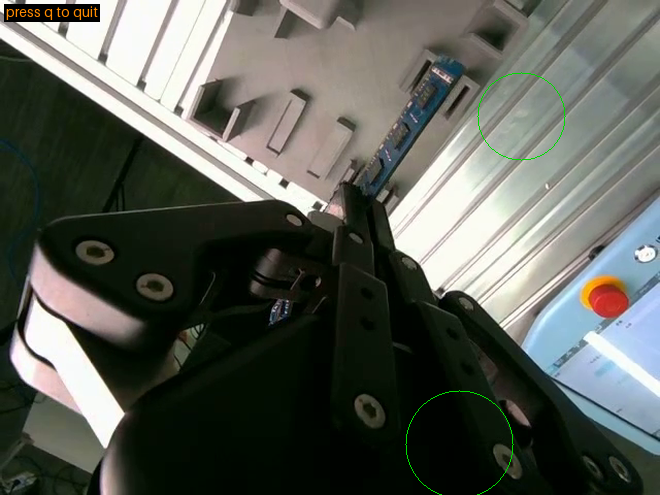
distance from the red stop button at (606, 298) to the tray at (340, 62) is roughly 30.9 centimeters
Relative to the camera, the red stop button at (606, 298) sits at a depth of 35.6 centimeters.
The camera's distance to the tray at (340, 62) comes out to 33.9 centimeters.
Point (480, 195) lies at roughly 38.1 centimeters from the camera.
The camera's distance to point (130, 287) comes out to 7.1 centimeters.
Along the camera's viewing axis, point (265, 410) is 6.6 centimeters out.
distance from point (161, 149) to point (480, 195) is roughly 113.2 centimeters
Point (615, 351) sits 40.3 centimeters from the camera.
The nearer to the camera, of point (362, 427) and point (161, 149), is point (362, 427).
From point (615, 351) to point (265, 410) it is 45.5 centimeters.
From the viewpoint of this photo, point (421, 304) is 10.6 centimeters away.
